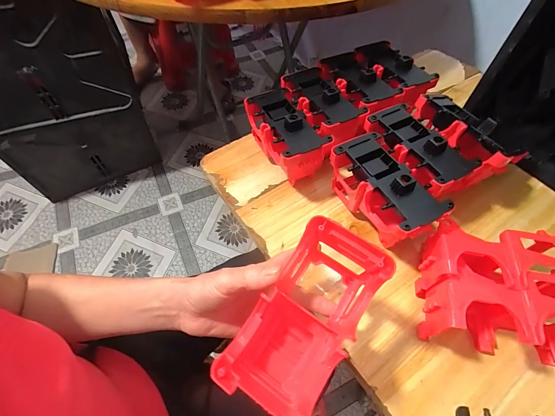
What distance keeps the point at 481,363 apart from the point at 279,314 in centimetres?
24.4

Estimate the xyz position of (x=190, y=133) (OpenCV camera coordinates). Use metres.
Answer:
(-0.394, -0.340, 1.265)

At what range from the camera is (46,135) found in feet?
2.759

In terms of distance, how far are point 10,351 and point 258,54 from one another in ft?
5.773

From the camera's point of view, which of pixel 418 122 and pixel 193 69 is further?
pixel 193 69

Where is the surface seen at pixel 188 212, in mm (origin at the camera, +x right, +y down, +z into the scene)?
(-339, 17, 1054)

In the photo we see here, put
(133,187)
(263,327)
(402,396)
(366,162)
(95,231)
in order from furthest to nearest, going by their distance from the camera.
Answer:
(133,187) → (95,231) → (366,162) → (402,396) → (263,327)

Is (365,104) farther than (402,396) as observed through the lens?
Yes

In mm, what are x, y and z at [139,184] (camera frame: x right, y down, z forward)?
(-555, -93, 1117)

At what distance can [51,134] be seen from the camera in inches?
33.31

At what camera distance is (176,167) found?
116.4 centimetres

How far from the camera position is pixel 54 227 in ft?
3.283

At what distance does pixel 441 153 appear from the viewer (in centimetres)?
37.4

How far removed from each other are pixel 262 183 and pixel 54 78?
2.134ft

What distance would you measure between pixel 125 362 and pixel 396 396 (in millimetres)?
324

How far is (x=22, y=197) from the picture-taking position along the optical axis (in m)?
1.064

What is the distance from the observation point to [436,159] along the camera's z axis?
1.217 ft

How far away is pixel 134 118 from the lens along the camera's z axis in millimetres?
923

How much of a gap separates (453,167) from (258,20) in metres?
0.370

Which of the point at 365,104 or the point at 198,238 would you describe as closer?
the point at 365,104

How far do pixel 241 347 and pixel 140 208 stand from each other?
96.6cm

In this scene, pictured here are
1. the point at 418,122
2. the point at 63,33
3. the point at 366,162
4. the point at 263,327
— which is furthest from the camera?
the point at 63,33

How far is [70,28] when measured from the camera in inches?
24.92
